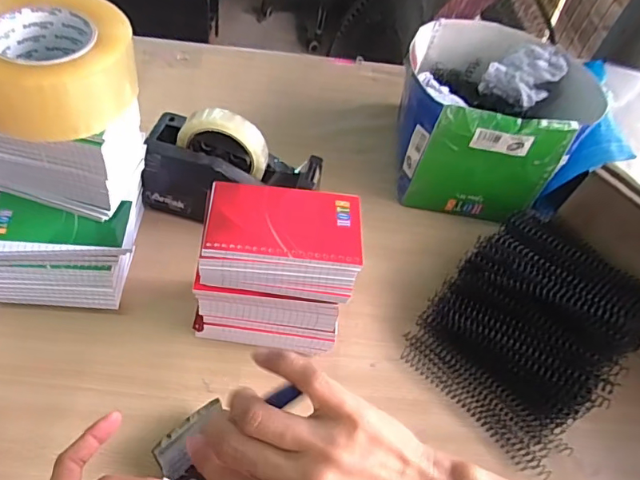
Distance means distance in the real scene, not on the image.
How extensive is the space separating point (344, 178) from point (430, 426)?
0.350m

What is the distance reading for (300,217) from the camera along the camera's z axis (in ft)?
1.390

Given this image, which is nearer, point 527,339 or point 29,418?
point 29,418

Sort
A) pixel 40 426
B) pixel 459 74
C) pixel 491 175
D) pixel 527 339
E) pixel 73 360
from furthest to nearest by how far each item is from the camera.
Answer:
pixel 459 74 → pixel 491 175 → pixel 527 339 → pixel 73 360 → pixel 40 426

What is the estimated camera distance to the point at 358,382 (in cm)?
48.8

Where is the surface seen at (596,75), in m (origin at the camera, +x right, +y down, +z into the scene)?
(0.345, -0.203, 0.714)

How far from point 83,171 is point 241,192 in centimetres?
13.8

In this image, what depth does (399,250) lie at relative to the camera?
618 mm

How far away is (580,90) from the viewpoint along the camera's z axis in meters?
0.694

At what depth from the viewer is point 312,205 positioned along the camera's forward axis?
435 mm

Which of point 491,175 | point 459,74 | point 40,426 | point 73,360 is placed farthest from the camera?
point 459,74

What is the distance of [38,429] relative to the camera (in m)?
0.400

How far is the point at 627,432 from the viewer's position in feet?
1.657

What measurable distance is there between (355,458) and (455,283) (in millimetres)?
358

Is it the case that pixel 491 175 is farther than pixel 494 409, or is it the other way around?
pixel 491 175

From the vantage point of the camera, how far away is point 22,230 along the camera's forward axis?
424 mm

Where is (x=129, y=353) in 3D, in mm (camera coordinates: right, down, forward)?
(-196, 116, 466)

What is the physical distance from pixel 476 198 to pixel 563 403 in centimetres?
26.6

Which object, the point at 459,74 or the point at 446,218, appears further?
the point at 459,74

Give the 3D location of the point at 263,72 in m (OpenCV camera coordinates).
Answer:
(-0.101, -0.277, 0.853)

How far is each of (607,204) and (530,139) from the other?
0.360 feet

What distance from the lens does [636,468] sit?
487 mm

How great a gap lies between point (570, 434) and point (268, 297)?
0.321 m
